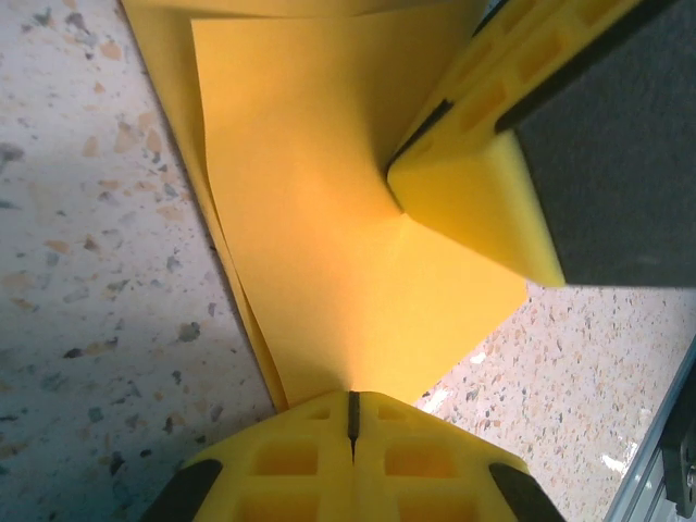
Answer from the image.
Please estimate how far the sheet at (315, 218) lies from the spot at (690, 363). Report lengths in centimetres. 32.1 centimetres
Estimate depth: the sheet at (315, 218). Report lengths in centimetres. 8.7 centimetres
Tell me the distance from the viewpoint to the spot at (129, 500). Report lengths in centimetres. 6.9 centimetres
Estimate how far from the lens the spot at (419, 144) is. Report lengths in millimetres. 89 millimetres
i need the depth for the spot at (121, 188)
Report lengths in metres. 0.065 metres
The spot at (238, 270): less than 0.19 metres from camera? Yes
